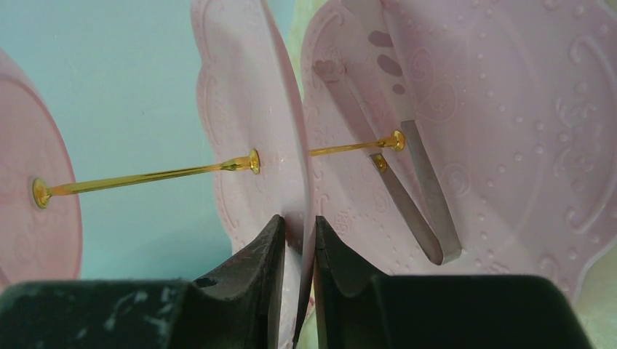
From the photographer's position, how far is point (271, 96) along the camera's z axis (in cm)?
14.6

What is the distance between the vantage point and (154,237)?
1.943 ft

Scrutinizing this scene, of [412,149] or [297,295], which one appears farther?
[412,149]

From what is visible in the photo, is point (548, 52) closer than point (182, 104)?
Yes

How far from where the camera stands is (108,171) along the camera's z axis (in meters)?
0.452

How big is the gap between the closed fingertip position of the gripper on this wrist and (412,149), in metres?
0.100

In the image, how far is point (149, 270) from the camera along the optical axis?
0.666 metres

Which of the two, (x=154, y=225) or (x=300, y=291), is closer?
(x=300, y=291)

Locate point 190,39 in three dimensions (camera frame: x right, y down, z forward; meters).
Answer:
(-0.139, -0.161, 0.366)

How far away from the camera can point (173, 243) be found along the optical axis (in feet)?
2.063

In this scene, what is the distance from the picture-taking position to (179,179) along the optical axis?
513 mm

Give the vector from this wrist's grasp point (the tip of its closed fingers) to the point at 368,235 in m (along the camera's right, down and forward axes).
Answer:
(0.055, 0.029, 0.118)

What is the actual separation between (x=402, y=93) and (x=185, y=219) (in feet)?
1.642

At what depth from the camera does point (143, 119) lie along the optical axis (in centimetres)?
41.5

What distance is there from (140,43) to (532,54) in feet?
1.212

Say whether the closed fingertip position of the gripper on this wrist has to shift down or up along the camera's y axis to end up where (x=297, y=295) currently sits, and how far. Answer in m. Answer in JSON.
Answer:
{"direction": "down", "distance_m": 0.027}

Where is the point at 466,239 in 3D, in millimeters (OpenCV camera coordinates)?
(91, 37, 181)

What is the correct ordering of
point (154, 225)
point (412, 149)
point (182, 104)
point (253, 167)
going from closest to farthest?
point (253, 167) < point (412, 149) < point (182, 104) < point (154, 225)

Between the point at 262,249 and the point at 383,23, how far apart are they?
0.598 feet

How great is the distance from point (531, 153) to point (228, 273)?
143 mm

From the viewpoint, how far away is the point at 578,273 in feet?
0.433

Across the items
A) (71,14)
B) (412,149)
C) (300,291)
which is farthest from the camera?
(71,14)

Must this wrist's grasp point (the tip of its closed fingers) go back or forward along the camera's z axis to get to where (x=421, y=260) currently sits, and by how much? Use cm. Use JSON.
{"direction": "forward", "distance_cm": 6.6}

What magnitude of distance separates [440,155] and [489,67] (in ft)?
0.183

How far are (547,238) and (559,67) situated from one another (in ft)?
0.245

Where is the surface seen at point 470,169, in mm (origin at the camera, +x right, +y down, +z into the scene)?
(90, -4, 174)

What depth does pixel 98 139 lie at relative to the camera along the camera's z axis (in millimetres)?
411
